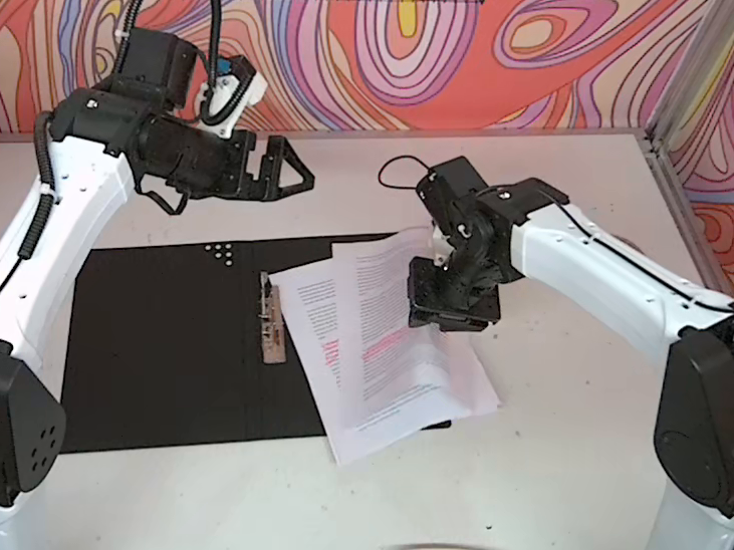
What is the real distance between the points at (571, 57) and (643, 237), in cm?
30.4
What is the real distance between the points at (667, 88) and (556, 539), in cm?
77.8
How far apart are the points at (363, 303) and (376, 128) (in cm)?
37.6
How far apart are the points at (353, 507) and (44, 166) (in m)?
0.553
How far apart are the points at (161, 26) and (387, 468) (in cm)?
70.4
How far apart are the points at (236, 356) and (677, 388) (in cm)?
57.5
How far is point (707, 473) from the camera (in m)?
0.504
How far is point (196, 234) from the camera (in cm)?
110.4
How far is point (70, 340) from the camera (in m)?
0.986
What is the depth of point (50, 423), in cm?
52.8
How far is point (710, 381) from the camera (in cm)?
48.0
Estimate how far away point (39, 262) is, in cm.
51.4
